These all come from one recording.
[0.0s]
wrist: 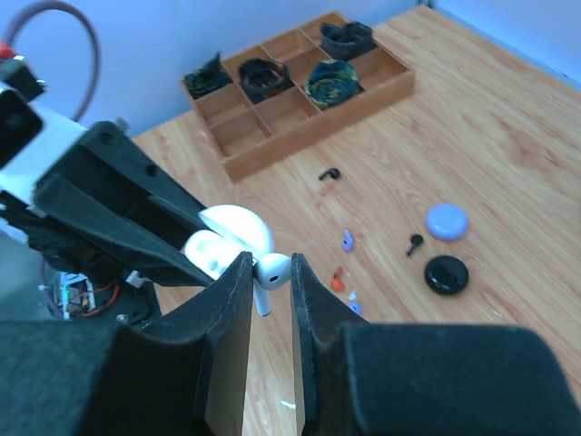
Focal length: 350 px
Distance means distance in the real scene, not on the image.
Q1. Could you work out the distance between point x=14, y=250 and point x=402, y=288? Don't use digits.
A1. six hundred one millimetres

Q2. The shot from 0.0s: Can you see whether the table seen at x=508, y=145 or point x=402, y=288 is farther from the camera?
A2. the table seen at x=508, y=145

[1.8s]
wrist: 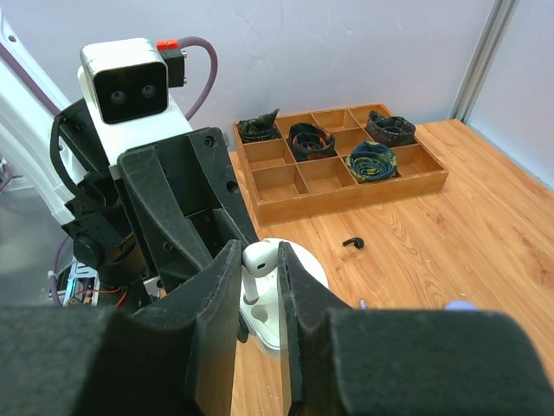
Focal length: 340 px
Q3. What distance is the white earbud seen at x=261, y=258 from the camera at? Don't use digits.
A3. one hundred forty-two millimetres

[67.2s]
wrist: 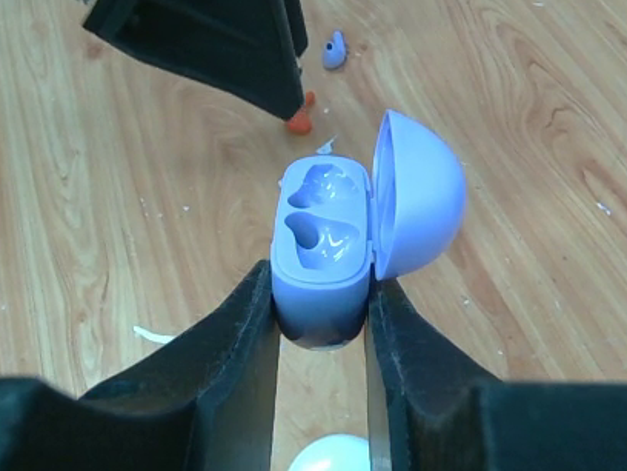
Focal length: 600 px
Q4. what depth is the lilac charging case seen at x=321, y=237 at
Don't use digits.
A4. one hundred twenty-seven millimetres

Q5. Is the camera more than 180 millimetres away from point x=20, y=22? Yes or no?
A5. yes

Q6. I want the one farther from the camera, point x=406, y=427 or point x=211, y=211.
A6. point x=211, y=211

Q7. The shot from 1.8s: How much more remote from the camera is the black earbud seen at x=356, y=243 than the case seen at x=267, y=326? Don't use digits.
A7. three hundred seventy-nine millimetres

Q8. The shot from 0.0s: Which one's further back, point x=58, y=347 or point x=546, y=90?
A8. point x=546, y=90

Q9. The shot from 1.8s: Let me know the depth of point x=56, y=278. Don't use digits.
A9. four hundred eighty-three millimetres

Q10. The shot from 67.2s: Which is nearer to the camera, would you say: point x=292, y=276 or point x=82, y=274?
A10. point x=292, y=276

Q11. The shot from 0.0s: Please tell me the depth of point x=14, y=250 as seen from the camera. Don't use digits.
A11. five hundred sixty-seven millimetres

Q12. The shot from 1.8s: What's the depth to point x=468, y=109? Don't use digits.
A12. eight hundred fourteen millimetres

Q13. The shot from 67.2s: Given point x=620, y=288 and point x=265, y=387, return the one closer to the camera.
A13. point x=265, y=387

